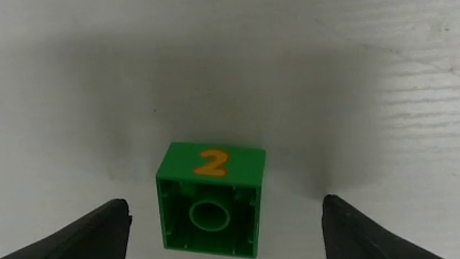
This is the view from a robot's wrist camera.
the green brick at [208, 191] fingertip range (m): 0.016
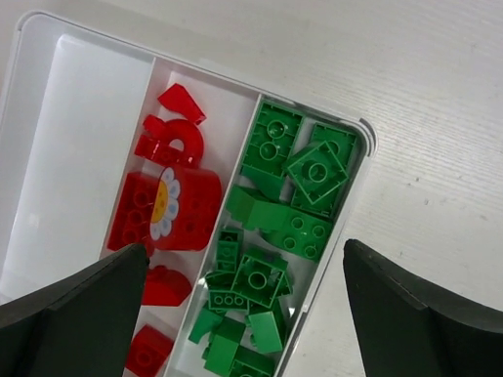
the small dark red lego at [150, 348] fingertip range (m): 0.212
